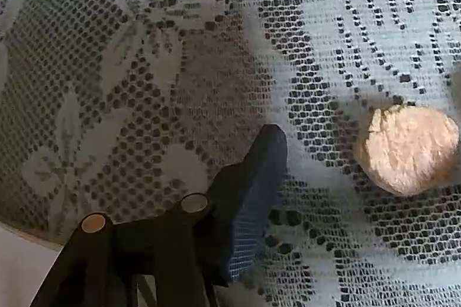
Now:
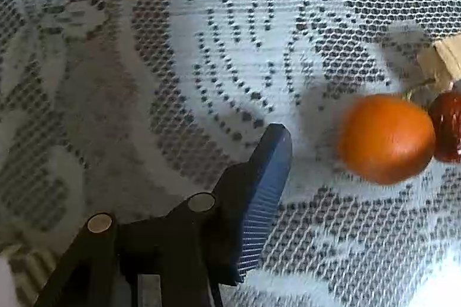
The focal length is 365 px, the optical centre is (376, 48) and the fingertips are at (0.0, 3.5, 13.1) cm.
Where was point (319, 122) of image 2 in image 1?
out of view
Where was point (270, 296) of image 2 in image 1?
[421, 289]
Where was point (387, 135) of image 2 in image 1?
out of view
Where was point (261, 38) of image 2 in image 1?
[404, 20]
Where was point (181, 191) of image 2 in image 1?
[325, 183]
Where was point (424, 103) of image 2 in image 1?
out of view
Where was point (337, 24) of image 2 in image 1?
out of view
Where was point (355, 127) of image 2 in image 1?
out of view
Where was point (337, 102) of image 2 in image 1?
out of view
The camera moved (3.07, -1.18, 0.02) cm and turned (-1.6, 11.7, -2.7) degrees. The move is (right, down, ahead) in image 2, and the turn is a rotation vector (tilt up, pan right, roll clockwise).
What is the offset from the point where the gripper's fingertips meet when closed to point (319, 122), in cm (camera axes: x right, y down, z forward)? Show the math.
In image 1: out of view, so can't triangulate
Depth by eye ≈ 14.5 cm
Right of the camera = (x - centre x) × depth / focal length = (319 - 376) × 14.5 / 365 = -2.3 cm
Down from the camera = (y - centre y) × depth / focal length = (122 - 48) × 14.5 / 365 = 2.9 cm
Offset = (right, down, depth) - fingertips = (-2.3, 2.9, 14.5) - (0.0, 3.5, 13.1) = (-2.3, -0.6, 1.4) cm
Is that point where the fingertips would close? no
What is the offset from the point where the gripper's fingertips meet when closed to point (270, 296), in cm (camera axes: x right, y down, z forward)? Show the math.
In image 1: (421, 289)
Lens distortion: too large to triangulate
Depth by eye ≈ 11.4 cm
Right of the camera ≈ -4.1 cm
Down from the camera ≈ 9.7 cm
Offset = (right, down, depth) - fingertips = (-4.1, 9.7, 11.4) - (0.0, 3.5, 13.1) = (-4.1, 6.2, -1.7) cm
Is that point where the fingertips would close? no
